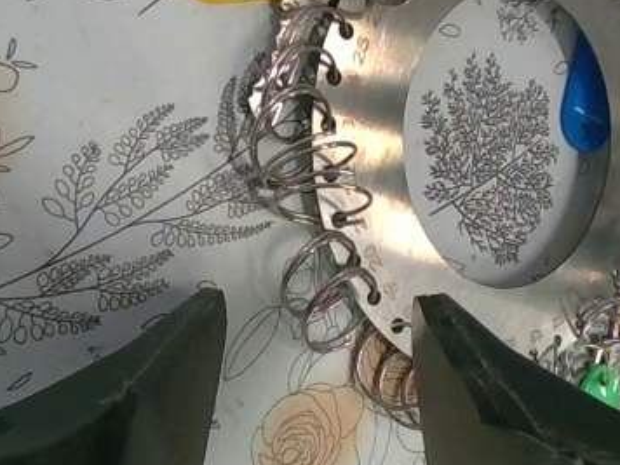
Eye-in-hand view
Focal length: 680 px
[INFO] greater camera distance (the surface at <528, 0>, the surface at <61, 11>): surface at <528, 0>
[INFO] the surface at <448, 168> z distance from camera (mm): 190
[INFO] the surface at <61, 11> / the surface at <96, 411> distance (mm): 83
[INFO] closest between the surface at <96, 411> and the surface at <16, 91>: surface at <96, 411>
[INFO] estimated depth of the surface at <180, 91> (mm): 145
[INFO] the surface at <225, 162> z distance from camera (mm): 152
[INFO] Distance (the surface at <16, 91>, the surface at <448, 168>) (mm): 113
[INFO] Euclidean distance the surface at <225, 162> to the surface at <528, 0> (mm): 115
